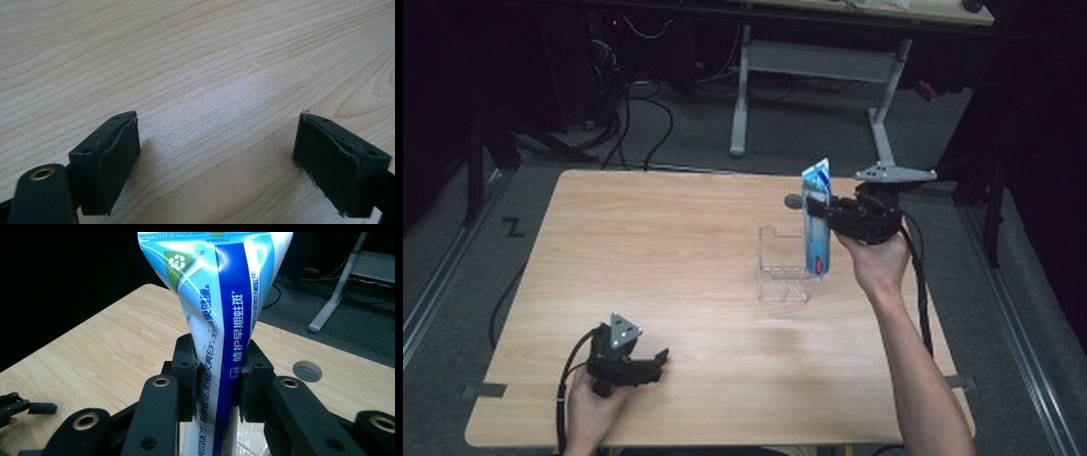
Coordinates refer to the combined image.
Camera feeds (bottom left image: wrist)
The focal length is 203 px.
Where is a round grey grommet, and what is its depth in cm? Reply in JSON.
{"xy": [307, 370], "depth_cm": 37.8}
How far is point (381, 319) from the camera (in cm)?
129.6
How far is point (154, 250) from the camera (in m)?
0.073
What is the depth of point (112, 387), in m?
0.398
